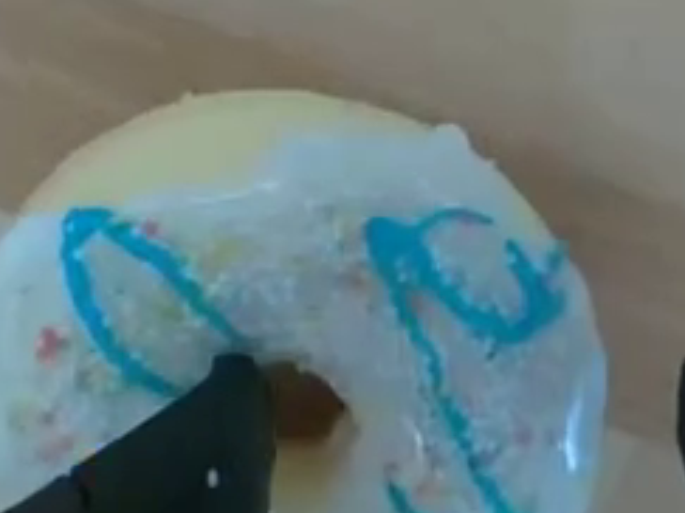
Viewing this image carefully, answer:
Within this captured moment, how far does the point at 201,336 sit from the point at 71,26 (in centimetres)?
4.8

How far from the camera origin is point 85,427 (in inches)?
4.38

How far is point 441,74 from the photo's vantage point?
0.125 metres

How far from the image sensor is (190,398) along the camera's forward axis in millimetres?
95

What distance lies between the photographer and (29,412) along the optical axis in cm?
11.2

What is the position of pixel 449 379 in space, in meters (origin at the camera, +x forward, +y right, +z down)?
(0.106, 0.013, 0.014)

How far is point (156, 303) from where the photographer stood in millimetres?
106

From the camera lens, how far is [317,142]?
103 mm

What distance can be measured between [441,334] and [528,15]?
4.7 cm

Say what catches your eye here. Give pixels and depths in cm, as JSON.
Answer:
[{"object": "white-iced donut", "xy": [291, 384], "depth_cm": 11.1}]

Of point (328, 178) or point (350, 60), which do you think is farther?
point (350, 60)

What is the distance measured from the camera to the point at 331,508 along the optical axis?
113 mm

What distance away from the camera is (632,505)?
0.148 meters

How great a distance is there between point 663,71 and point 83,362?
0.085m

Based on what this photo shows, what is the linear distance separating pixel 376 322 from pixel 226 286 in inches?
0.69

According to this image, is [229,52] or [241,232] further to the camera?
[229,52]

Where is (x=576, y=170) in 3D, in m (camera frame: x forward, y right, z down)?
(0.129, 0.034, -0.012)
